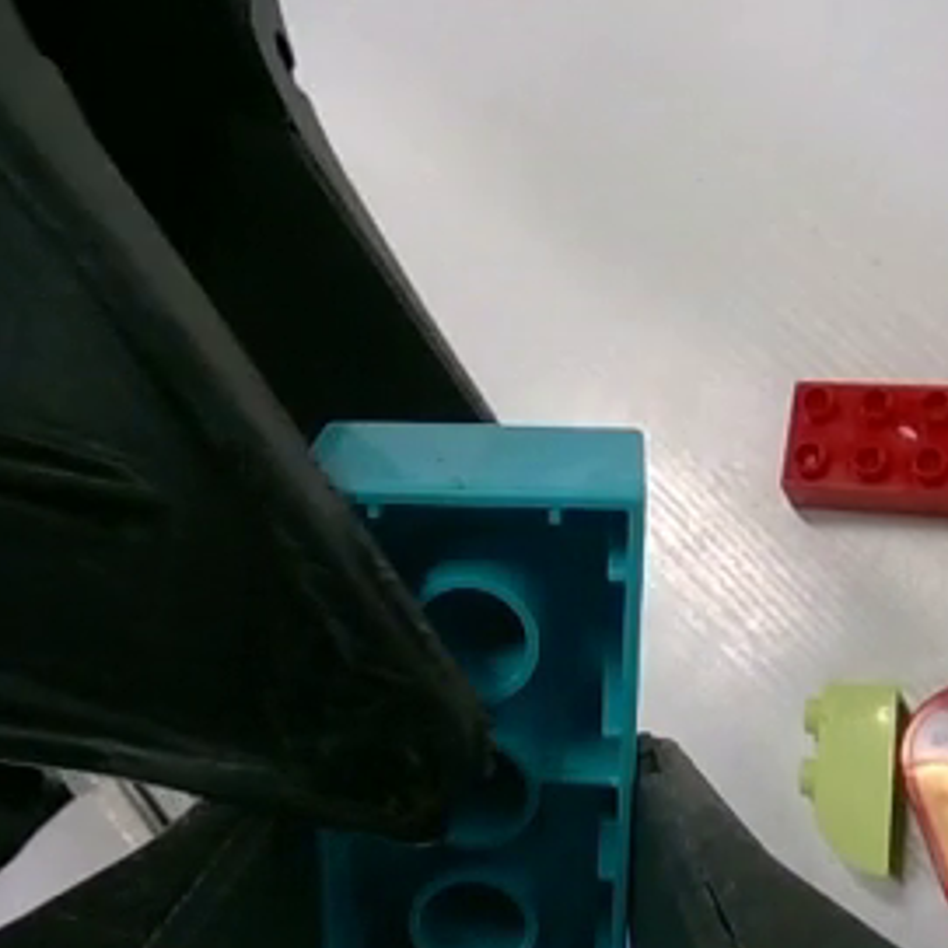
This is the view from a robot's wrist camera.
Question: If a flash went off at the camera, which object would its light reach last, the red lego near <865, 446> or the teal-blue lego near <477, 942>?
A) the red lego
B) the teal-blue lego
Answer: A

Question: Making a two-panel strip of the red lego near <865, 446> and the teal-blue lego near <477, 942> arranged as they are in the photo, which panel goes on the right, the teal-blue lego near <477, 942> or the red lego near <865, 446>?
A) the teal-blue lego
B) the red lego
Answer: B

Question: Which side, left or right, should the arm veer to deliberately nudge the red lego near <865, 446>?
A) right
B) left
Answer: A

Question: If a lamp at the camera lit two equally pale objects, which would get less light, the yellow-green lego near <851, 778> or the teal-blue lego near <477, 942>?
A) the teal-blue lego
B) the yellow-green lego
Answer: B

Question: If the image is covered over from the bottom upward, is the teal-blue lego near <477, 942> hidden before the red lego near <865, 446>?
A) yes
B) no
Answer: A

